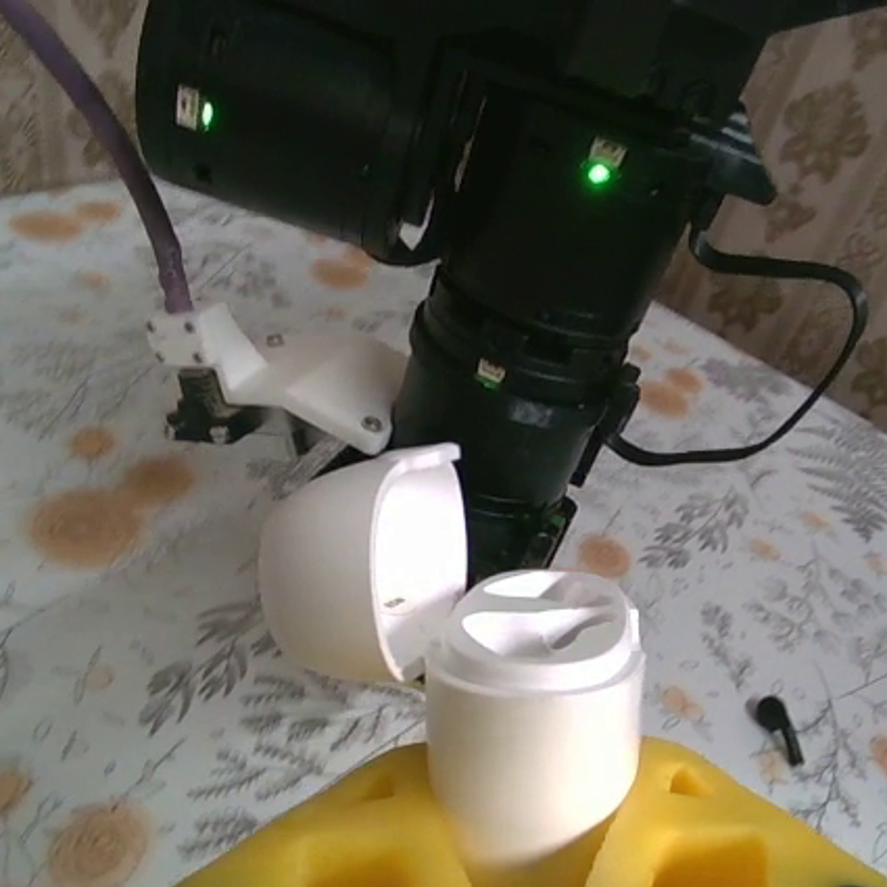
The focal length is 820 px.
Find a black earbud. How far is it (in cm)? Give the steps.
Pixel: (781, 727)
Edge pixels: (761, 697), (796, 766)
Size in pixels = √((796 - 761)² + (766 - 697)²) = 77 px
True size ≈ 3.3 cm
Depth = focal length × true size / size in pixels = 820 × 3.3 / 77 = 35.1 cm
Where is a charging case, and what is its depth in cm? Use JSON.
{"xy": [533, 710], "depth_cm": 6.8}
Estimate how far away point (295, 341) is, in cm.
26.1
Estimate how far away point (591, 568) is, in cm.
41.4
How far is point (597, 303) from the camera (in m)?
0.196
